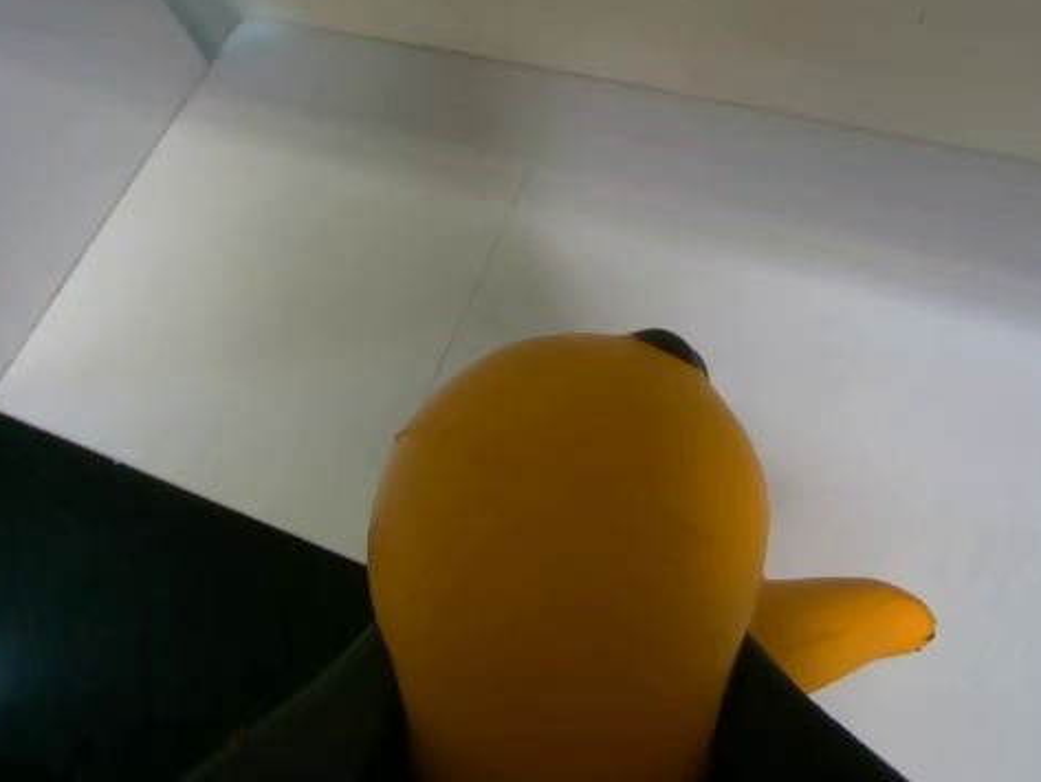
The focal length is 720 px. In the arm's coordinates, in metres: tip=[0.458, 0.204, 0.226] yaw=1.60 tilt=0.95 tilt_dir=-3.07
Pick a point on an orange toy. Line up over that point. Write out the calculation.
Orange toy: at (573, 567)
Spot straight below the gripper: (525, 651)
Offset right in the image ≈ 0.008 m
Offset up in the image ≈ 0.005 m
Image right, in the arm's axes = (cos(yaw), sin(yaw)) = (cos(1.60), sin(1.60)) = (-0.029, 1.000)
Image up, in the arm's axes = (-sin(yaw), cos(yaw)) = (-1.000, -0.029)
Move = offset right × image right + offset up × image up = 0.008 × (-0.029, 1.000) + 0.005 × (-1.000, -0.029) = (-0.005, 0.008) m
Goal = tip + move = (0.458, 0.204) + (-0.005, 0.008) = (0.453, 0.212) m
Distance to move = √((-0.005)² + 0.008²) = 0.009 m
Lined up already (within 0.02 m)? 0.009 < 0.02, so yes
